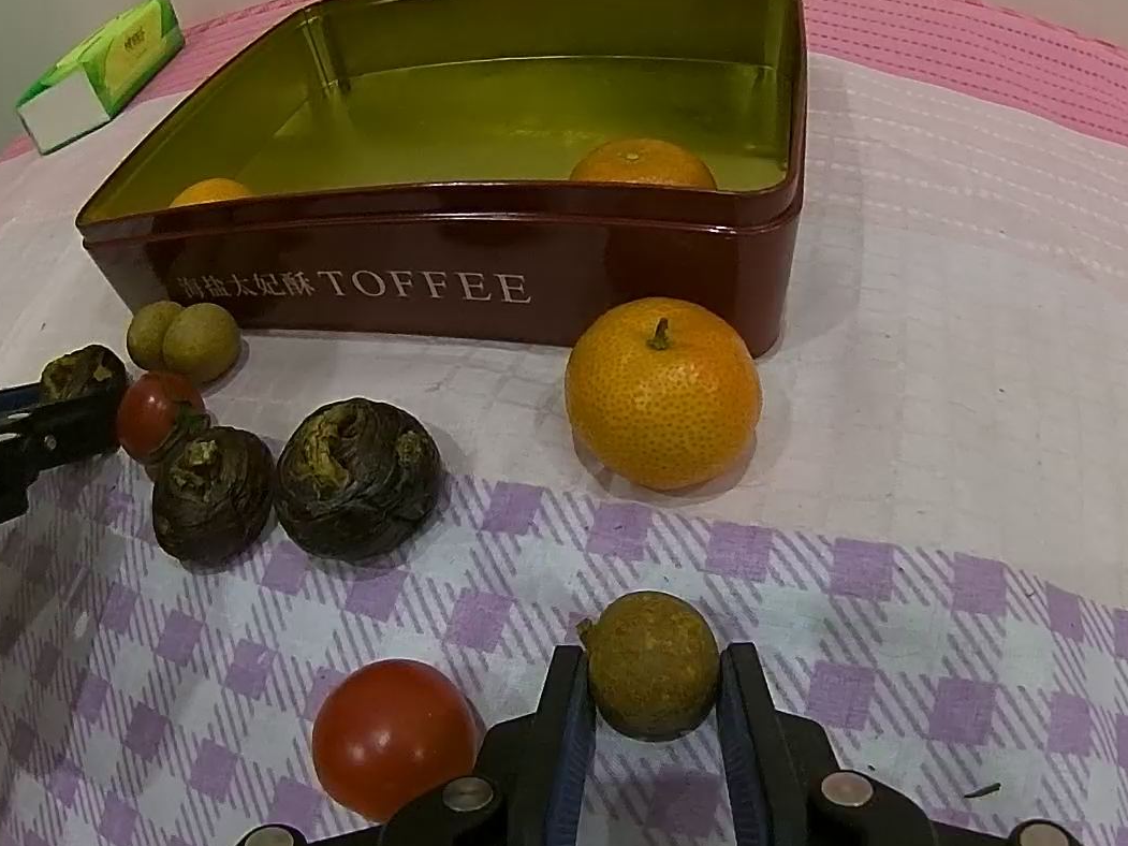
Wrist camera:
Judging from the image, how far is the red tomato seen at (394, 738) from the small brown-green fruit seen at (654, 665), in centimeters? -> Somewhere around 4.6 cm.
Ignore everything else; how wide is the small brown-green fruit seen at (654, 665), in centimeters? -> About 2.3 cm.
Tell me the distance between the camera and the red tomato seen at (394, 738). Measure in centimeters. -> Approximately 10.1 cm.
Compare the depth of the red tin seen at (442, 287) and the small brown-green fruit seen at (654, 665); which is closer to the camera? -> Looks like the small brown-green fruit.
